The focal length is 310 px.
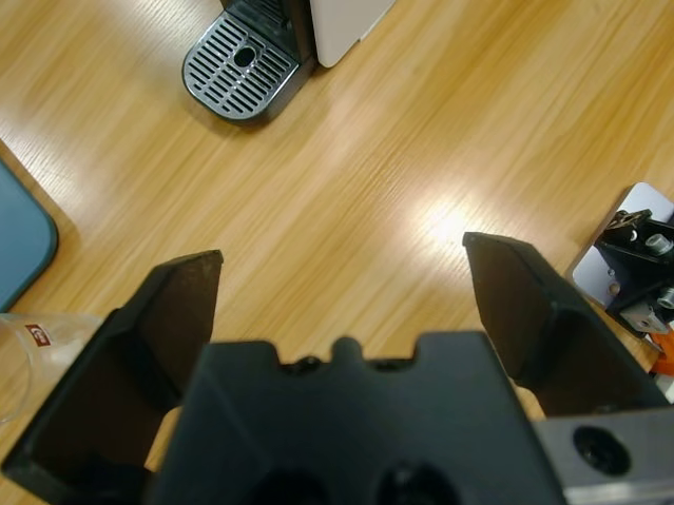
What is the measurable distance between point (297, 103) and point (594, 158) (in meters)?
0.267

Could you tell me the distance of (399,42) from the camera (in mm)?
295

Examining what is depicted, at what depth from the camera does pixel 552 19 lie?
291 mm

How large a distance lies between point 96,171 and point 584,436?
14.57 inches

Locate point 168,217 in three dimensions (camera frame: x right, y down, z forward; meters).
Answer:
(-0.150, -0.031, 0.285)

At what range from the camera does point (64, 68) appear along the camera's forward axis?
1.000 feet

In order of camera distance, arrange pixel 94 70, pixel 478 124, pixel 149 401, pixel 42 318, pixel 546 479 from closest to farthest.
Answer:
pixel 546 479
pixel 149 401
pixel 42 318
pixel 478 124
pixel 94 70

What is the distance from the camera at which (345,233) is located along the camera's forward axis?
277mm

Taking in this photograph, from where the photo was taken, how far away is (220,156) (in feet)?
0.949

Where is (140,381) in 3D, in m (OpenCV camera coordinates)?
(-0.050, 0.033, 0.078)

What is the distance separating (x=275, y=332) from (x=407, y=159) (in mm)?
191

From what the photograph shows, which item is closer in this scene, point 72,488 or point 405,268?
point 72,488

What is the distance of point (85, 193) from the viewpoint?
0.290 meters

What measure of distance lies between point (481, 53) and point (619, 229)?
0.628 ft

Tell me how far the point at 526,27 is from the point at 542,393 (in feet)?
1.124

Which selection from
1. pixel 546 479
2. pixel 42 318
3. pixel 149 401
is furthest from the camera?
pixel 42 318

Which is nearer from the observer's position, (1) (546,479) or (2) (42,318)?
(1) (546,479)

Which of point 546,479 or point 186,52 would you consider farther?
point 186,52

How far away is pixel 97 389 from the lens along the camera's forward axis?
65 millimetres

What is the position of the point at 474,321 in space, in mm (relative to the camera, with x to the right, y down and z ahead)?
(118, 59, 263)

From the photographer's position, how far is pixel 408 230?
0.275 m

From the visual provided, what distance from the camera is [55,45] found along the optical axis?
308 millimetres

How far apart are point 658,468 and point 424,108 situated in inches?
11.65
